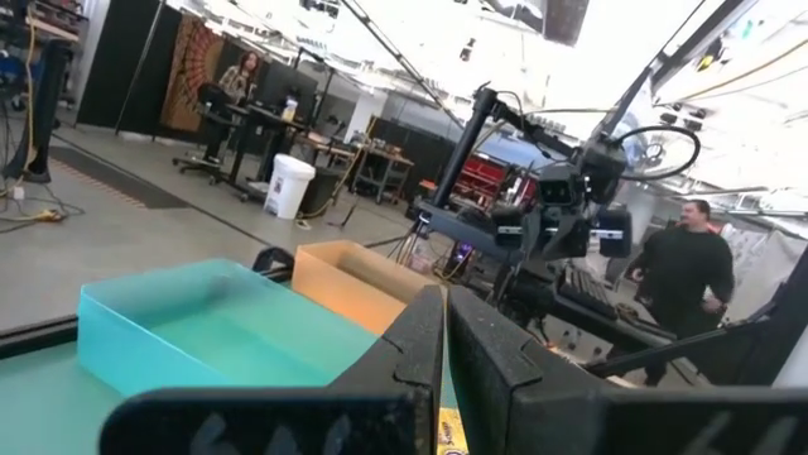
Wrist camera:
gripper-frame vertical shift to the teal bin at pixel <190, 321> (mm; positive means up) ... -193
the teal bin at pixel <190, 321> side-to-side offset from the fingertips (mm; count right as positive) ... -254
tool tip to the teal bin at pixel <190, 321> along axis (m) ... 0.294
